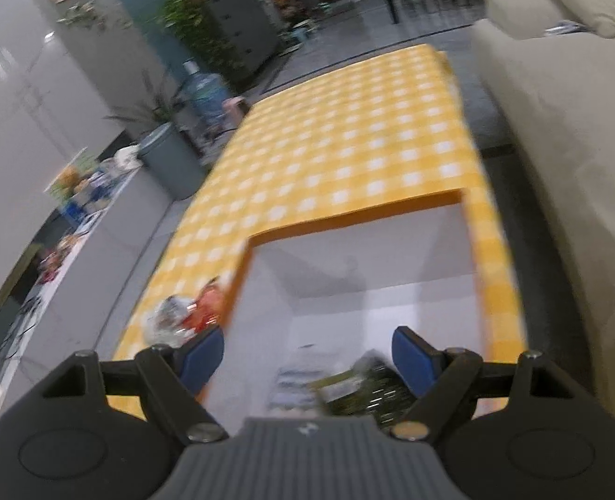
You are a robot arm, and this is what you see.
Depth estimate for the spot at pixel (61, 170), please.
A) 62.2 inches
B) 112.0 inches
A
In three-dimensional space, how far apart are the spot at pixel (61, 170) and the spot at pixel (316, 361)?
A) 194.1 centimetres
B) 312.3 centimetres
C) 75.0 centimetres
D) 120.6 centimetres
A
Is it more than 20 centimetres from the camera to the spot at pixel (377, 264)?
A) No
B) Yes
B
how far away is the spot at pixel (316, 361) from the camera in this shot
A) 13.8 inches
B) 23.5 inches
A
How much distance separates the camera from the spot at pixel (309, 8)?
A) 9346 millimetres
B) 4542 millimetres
B
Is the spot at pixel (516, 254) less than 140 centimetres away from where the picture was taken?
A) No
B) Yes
B
